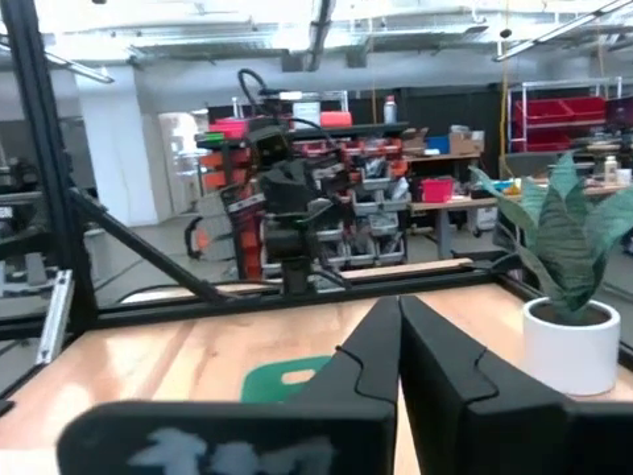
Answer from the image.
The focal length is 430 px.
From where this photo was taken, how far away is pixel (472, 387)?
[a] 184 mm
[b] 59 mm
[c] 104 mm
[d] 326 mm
b
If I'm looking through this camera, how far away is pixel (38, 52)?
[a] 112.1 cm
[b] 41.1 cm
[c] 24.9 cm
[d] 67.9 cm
d
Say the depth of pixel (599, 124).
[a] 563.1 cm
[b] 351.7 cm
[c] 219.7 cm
b
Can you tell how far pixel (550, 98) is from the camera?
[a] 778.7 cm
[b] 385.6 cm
b
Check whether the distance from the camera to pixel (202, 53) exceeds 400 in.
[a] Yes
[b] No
b
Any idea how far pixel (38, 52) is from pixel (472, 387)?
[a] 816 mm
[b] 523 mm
a
